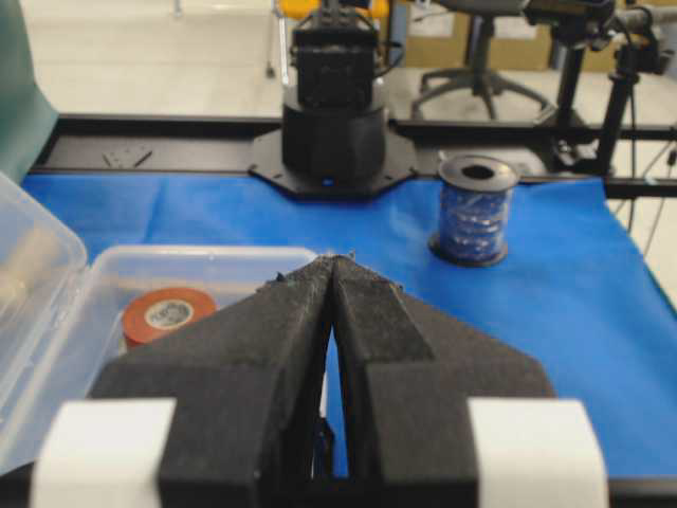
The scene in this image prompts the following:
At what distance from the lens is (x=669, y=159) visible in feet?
2.943

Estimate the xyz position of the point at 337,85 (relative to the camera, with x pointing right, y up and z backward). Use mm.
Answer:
(12, 167, -684)

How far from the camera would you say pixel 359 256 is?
0.622 meters

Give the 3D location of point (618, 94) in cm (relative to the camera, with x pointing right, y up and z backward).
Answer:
(33.6, 17.9, -77.2)

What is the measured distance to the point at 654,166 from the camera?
34.15 inches

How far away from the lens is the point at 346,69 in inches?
26.49

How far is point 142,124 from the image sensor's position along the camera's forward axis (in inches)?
33.46

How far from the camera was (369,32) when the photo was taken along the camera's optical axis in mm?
666

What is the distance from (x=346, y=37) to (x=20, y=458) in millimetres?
481

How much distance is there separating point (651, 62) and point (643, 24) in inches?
1.76

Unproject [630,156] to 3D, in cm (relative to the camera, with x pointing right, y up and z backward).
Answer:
(38.8, 11.9, -85.5)

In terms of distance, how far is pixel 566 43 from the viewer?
0.726 m

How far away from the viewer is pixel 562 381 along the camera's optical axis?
0.498m

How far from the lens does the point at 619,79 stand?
76.6 cm
